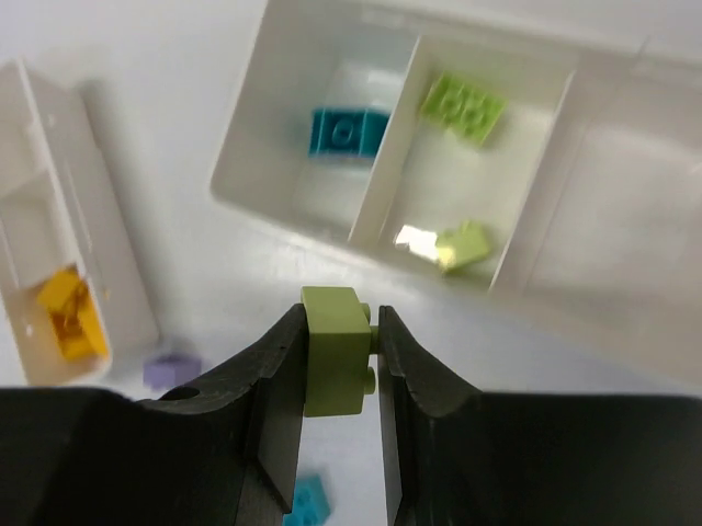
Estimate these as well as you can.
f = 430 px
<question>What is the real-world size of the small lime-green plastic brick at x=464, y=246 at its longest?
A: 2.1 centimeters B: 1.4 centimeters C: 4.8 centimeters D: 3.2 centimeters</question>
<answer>D</answer>
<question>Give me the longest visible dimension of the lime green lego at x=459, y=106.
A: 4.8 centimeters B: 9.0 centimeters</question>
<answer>A</answer>
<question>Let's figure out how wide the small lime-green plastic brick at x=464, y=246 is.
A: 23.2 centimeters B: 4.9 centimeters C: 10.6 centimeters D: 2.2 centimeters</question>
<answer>D</answer>
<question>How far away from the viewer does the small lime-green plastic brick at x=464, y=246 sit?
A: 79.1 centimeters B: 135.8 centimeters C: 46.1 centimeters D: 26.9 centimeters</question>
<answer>D</answer>
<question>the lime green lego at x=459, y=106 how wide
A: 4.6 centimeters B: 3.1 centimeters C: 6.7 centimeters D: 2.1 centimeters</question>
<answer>B</answer>
